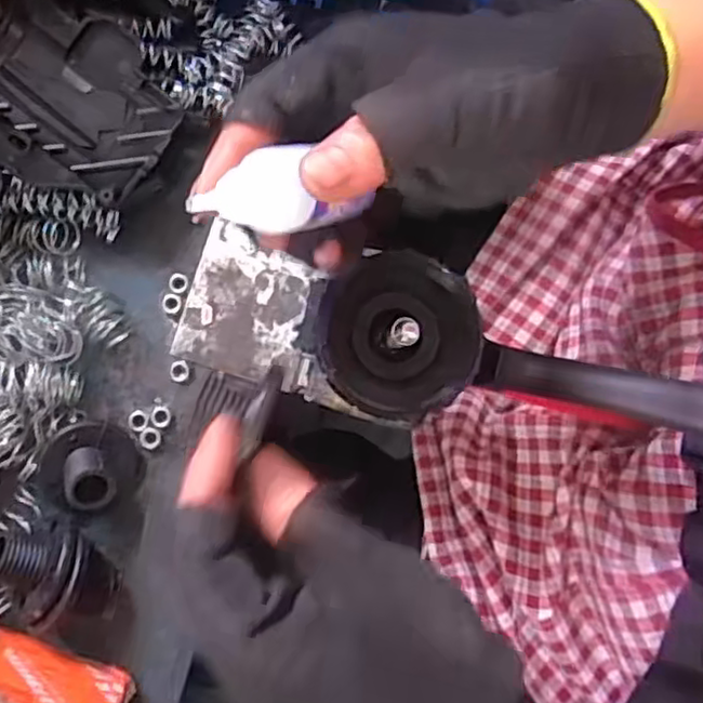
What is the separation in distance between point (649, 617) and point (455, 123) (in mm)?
272

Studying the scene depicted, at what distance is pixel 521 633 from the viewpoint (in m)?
0.431

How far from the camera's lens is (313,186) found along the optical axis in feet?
0.657

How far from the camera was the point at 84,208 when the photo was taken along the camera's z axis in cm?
32.8

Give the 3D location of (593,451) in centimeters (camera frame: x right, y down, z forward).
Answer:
(12.6, 4.9, 40.7)

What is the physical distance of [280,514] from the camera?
9.26 inches

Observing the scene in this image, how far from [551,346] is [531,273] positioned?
4.8 centimetres

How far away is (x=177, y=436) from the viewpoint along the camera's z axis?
0.349 metres

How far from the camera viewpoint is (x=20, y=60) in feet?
1.021

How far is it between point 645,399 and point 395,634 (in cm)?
14.5

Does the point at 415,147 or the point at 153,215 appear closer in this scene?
the point at 415,147

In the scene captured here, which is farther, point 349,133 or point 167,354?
point 167,354

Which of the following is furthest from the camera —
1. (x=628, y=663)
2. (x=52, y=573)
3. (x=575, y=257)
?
(x=575, y=257)

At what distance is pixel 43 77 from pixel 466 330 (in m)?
0.228

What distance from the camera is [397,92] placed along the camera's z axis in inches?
8.14

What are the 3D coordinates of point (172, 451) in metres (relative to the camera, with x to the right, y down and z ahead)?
(-0.087, 0.046, 0.349)

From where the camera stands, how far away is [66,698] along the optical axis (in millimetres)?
292

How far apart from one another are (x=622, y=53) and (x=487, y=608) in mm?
303

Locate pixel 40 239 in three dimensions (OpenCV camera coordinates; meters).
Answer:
(-0.151, -0.055, 0.332)

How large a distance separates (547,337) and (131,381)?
0.258m

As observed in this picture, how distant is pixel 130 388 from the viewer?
13.65 inches

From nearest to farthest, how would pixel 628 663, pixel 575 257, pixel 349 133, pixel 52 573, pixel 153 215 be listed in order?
pixel 349 133
pixel 52 573
pixel 153 215
pixel 628 663
pixel 575 257

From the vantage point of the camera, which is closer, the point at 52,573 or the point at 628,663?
the point at 52,573
